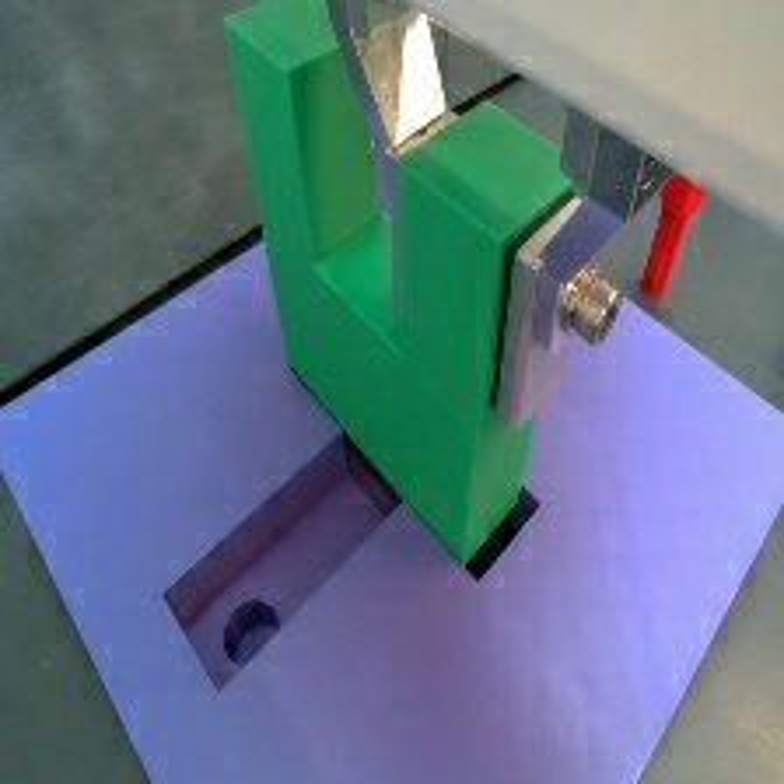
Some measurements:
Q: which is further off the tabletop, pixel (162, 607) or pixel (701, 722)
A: pixel (162, 607)
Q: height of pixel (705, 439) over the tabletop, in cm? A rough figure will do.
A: 5 cm
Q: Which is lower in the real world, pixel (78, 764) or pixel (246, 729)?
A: pixel (78, 764)
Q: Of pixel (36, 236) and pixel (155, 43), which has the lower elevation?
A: pixel (36, 236)
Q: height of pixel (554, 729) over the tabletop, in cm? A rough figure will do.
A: 5 cm
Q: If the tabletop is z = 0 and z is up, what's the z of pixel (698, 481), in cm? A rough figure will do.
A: 5 cm
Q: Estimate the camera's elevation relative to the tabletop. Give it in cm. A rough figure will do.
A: 21 cm
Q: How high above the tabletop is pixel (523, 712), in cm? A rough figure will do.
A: 5 cm
